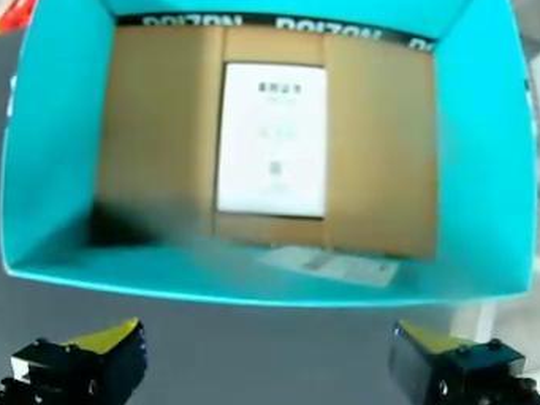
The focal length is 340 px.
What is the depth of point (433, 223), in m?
0.347
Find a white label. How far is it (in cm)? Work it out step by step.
Location: (273, 151)
Opposite edges: (221, 138), (326, 140)
Size in the image = √((326 - 221)² + (140 - 138)²) = 105 px
Actual size ≈ 11.0 cm
Distance from the camera = focal length × actual size / size in the image = 340 × 11.0 / 105 = 35.6 cm
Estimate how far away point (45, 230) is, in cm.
24.4
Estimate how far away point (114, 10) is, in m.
0.300
